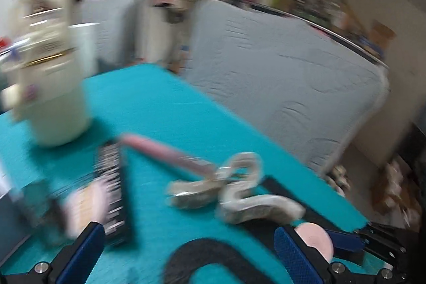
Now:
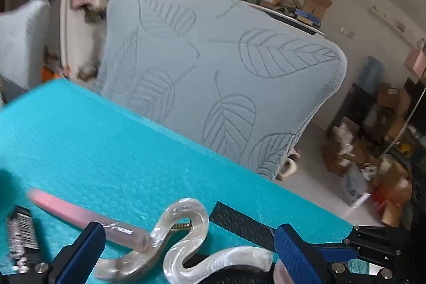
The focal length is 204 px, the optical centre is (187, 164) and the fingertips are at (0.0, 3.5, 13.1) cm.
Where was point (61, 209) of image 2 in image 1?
[150, 145]
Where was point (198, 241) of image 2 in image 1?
[252, 184]
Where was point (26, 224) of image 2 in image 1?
[117, 151]
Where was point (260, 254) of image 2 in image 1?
[294, 206]
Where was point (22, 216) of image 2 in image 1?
[113, 146]
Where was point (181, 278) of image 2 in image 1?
[234, 203]
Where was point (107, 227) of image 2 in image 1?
[185, 159]
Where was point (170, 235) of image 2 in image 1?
[231, 178]
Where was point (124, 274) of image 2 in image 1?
[192, 195]
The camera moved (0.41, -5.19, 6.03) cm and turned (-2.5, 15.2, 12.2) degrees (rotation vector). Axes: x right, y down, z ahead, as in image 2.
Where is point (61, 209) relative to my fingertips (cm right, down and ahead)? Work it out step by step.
In image 1: (150, 145)
Lens distortion: too large to triangulate
Depth by eye ≈ 14.1 cm
Right of the camera ≈ -10.3 cm
Down from the camera ≈ 3.7 cm
Offset = (right, down, depth) − fingertips = (-10.3, 3.7, 14.1) − (0.0, 3.5, 13.1) = (-10.3, 0.2, 1.0) cm
Between the fingers? no
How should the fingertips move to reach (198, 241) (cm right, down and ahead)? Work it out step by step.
In image 1: (252, 184)
Lens distortion: small
Corrected for the turn = (252, 184) rotated by (2.5, -15.2, -12.2) degrees = (198, 166)
Parallax in y = 166 − 241 = -75 px
Pixels from centre = 166 − 164 = 2 px
Depth = (focal length × move down − pixels from centre × move ahead) / parallax = (204 × (-5.19) − 2 × 6.03) / (-75) = (-1058.76 − 12.06) / (-75) = -1070.82 / (-75) = 14.3 cm
Right of the camera ≈ 0.8 cm
Down from the camera ≈ 5.7 cm
Offset = (right, down, depth) − fingertips = (0.8, 5.7, 14.3) − (0.0, 3.5, 13.1) = (0.8, 2.2, 1.2) cm
Between the fingers? no
